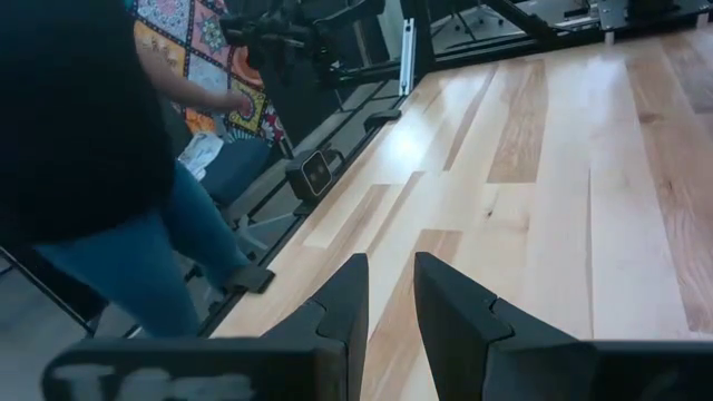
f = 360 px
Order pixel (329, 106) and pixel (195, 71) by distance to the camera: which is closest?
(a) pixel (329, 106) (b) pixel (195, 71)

(b) pixel (195, 71)

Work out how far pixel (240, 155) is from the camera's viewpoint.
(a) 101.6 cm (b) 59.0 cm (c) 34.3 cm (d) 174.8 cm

(d) 174.8 cm

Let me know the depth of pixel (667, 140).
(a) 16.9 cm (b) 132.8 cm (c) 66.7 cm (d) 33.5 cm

(d) 33.5 cm

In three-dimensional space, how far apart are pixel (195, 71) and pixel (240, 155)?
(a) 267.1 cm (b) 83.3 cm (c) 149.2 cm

(b) 83.3 cm

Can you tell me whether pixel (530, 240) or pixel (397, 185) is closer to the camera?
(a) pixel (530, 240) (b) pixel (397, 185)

(a) pixel (530, 240)

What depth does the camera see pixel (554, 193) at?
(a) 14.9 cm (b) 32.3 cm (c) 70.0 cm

(b) 32.3 cm

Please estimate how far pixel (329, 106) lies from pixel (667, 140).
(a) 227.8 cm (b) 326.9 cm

(b) 326.9 cm

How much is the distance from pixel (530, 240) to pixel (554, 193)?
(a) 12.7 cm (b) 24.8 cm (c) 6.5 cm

(c) 6.5 cm

